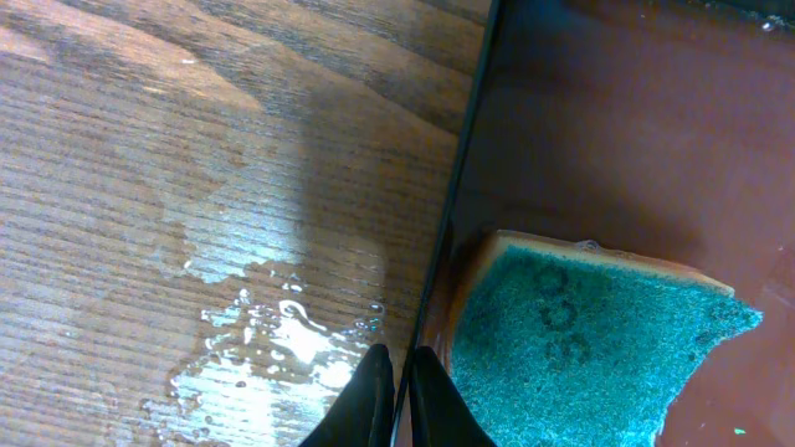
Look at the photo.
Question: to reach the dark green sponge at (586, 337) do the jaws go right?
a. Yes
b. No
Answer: a.

